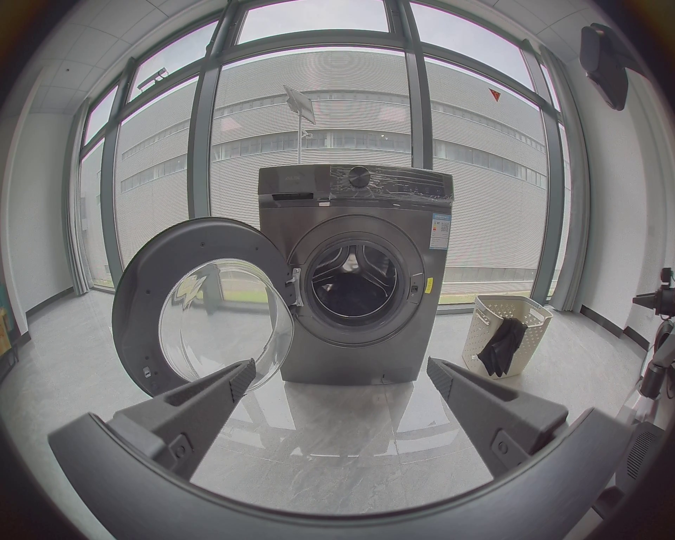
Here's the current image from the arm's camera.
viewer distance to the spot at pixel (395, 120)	0.944 metres
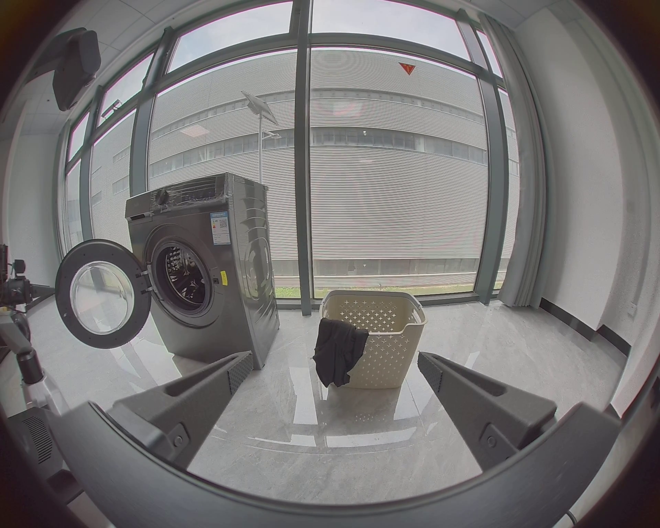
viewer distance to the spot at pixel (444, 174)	1.070 metres
